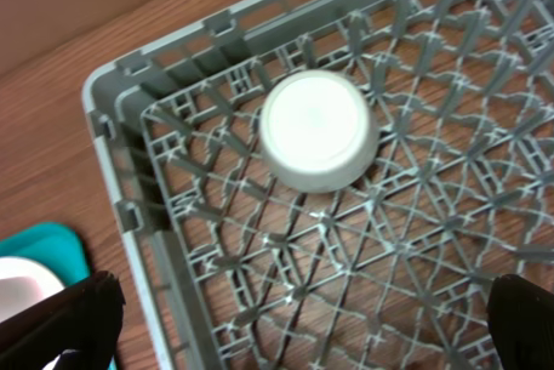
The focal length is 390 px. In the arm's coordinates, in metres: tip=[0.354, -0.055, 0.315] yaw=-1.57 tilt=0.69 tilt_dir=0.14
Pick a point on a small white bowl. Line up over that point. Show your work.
Small white bowl: at (317, 123)
Going straight down, the gripper lands at: (341, 261)
Offset right in the picture ≈ -0.017 m
Offset up in the picture ≈ 0.119 m
Picture right, in the arm's axes = (cos(yaw), sin(yaw)) = (cos(-1.57), sin(-1.57)) = (0.001, -1.000)
Picture up, in the arm's axes = (-sin(yaw), cos(yaw)) = (1.000, 0.001)
Move = offset right × picture right + offset up × picture up = -0.017 × (0.001, -1.000) + 0.119 × (1.000, 0.001) = (0.119, 0.017) m
Goal = tip + move = (0.354, -0.055) + (0.119, 0.017) = (0.473, -0.038) m
Distance to move = √(0.119² + 0.017²) = 0.120 m
Lined up before moving (within 0.02 m)? 0.120 ≥ 0.02, so no
